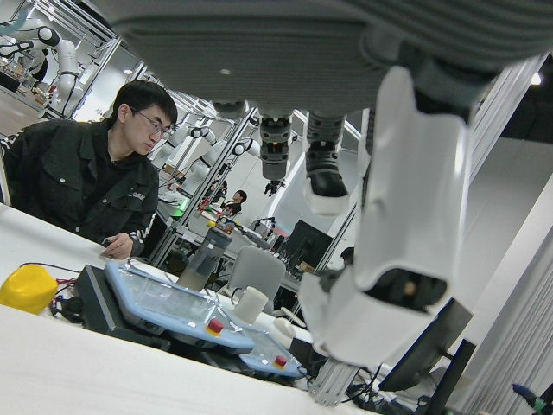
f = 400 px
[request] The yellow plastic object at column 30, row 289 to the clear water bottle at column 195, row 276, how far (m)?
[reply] 0.55 m.
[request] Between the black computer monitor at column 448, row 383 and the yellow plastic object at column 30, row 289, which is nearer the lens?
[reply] The yellow plastic object.
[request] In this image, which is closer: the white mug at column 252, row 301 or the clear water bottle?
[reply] The clear water bottle.
